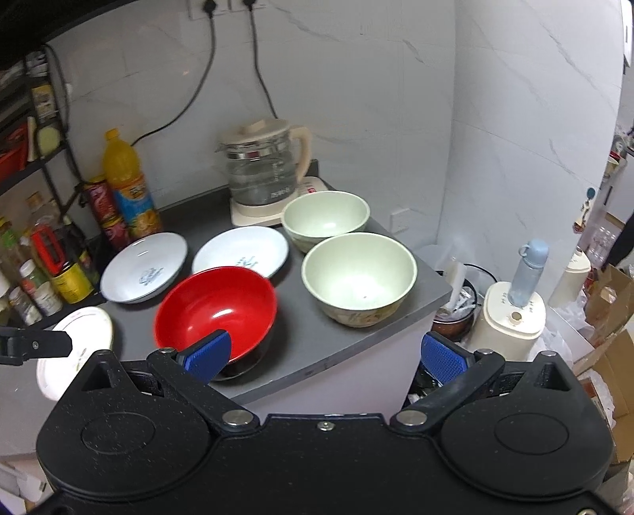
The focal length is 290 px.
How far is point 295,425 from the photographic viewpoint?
5.5 centimetres

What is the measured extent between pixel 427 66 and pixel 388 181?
0.411 metres

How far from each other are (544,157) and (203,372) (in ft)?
3.011

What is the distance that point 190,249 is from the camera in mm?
569

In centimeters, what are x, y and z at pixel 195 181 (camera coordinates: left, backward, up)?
(31.5, -64.9, 19.6)

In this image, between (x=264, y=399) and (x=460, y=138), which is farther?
(x=460, y=138)

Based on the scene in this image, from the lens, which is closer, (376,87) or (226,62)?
(226,62)

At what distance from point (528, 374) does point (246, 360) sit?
297 millimetres

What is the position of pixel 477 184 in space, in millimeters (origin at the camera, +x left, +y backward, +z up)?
(-535, -918, 277)

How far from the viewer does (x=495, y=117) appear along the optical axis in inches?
28.62

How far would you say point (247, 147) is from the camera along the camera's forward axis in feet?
1.640

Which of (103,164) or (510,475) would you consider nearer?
(510,475)

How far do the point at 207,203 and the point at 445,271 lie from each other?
2.468 ft

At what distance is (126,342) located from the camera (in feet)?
1.305

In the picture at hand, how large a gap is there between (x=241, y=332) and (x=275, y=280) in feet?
0.411

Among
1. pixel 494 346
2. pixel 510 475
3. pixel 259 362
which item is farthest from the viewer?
pixel 494 346

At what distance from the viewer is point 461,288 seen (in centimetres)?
87.4

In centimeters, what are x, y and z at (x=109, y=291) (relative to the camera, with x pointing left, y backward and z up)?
(41.2, -44.9, -5.6)

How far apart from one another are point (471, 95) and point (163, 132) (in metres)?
0.907

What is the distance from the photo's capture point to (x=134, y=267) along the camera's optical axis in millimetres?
527

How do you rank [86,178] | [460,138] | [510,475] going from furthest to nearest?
[460,138]
[86,178]
[510,475]

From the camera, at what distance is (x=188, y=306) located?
1.265 feet

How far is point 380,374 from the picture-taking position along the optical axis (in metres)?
0.514
